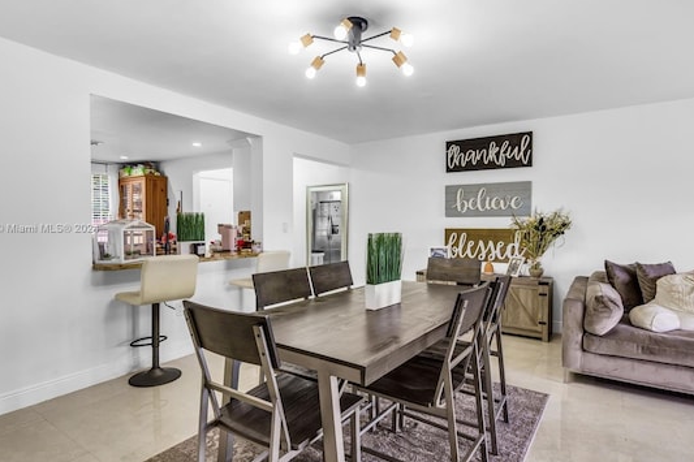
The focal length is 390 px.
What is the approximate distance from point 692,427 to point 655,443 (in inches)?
15.3

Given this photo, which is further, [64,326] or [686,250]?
[686,250]

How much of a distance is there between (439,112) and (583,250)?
218 cm

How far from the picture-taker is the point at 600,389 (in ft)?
9.50

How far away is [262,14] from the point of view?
2.20 meters

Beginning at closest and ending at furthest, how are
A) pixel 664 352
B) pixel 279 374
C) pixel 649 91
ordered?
1. pixel 279 374
2. pixel 664 352
3. pixel 649 91

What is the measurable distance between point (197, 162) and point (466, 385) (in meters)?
5.59

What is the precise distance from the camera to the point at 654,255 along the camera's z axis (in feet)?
12.8

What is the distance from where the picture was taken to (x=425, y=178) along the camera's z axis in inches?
206

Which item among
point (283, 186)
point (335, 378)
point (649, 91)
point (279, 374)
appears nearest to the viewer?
point (335, 378)

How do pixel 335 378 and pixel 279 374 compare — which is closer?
pixel 335 378

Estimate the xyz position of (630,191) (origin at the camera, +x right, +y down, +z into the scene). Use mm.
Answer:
(2910, -401, 3992)

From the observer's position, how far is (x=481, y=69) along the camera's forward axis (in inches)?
118

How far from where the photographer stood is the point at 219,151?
20.1 ft

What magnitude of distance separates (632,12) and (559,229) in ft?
8.21

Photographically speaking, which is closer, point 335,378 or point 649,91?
point 335,378

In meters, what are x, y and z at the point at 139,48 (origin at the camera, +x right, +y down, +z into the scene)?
(-1.40, -1.23, 2.63)

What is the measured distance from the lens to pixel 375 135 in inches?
210

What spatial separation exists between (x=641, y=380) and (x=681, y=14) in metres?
2.37

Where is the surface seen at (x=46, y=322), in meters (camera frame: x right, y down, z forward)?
(-2.10, 0.64, 2.74)

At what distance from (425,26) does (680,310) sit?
2738mm

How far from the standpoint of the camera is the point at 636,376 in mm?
2789

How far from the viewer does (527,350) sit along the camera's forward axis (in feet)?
12.4
